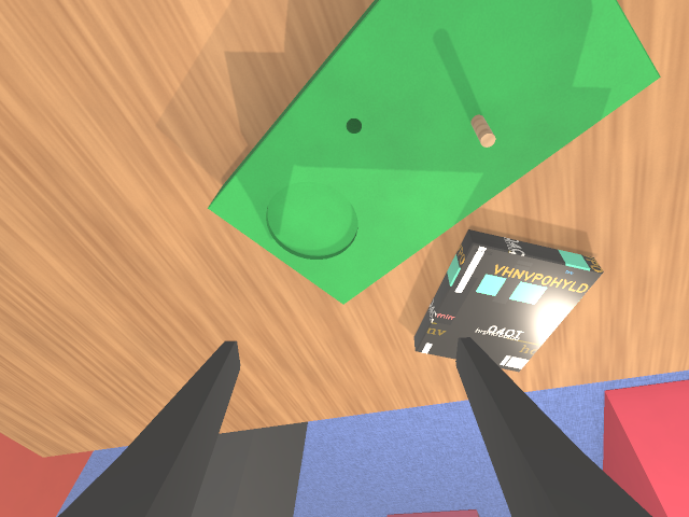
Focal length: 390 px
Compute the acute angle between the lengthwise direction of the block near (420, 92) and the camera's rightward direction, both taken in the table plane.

47 deg.

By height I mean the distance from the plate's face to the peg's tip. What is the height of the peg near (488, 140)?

0.8 inches.

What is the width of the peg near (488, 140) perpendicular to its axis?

0.2 inches.

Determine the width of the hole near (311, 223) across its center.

1.8 inches.

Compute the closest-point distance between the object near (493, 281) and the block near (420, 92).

0.8 inches.

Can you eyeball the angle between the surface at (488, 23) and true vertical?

90 deg.

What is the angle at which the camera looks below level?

51 deg.

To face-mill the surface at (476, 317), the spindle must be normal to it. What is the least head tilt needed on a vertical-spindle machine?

0 deg.

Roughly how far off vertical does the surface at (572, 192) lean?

90 deg.

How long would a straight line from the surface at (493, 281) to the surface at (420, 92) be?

4.6 inches.

